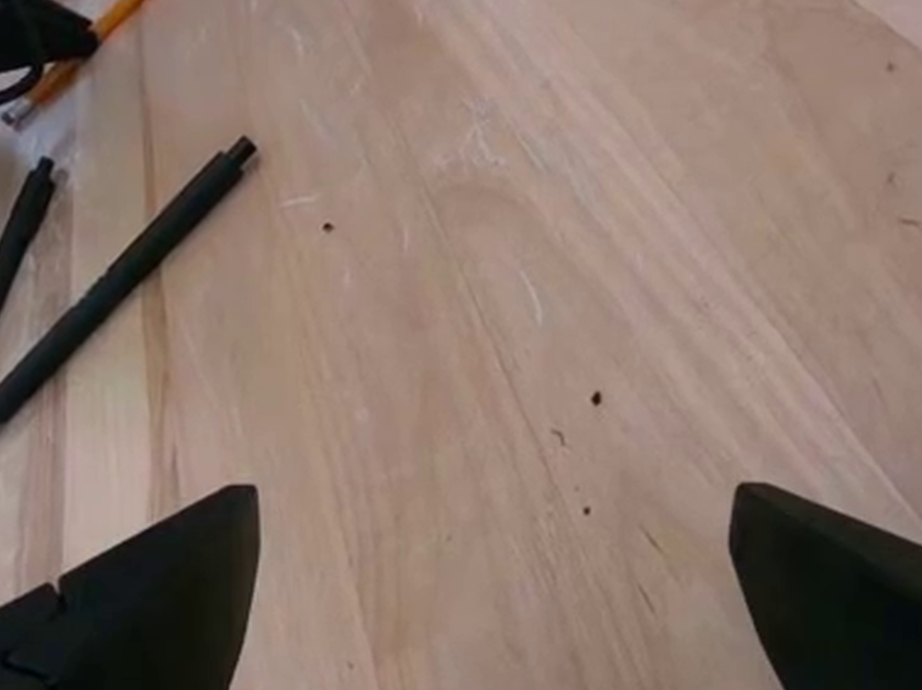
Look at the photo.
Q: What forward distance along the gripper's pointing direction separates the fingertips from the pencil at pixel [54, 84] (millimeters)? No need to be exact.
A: 339 mm
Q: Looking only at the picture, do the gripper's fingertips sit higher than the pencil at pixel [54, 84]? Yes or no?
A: no
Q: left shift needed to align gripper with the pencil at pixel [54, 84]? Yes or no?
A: yes
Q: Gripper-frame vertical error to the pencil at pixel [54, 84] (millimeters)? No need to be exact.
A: 58 mm up
